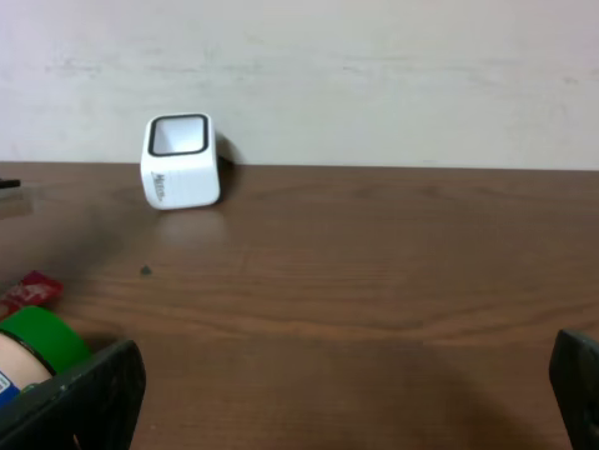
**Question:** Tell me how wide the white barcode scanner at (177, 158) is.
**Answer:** About 8.4 centimeters

